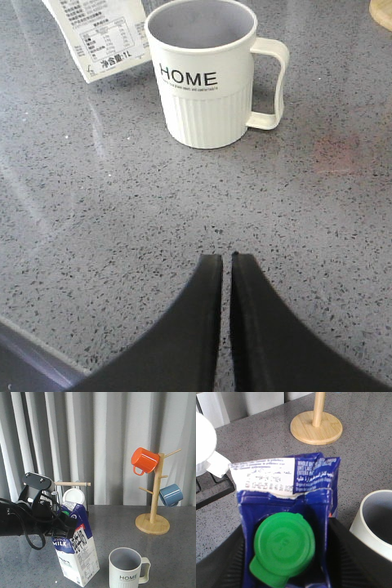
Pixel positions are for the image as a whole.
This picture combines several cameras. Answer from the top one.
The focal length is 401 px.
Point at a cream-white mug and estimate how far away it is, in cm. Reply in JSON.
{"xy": [207, 69], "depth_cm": 28.5}
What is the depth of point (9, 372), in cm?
23.4
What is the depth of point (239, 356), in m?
0.097
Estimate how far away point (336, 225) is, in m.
0.292
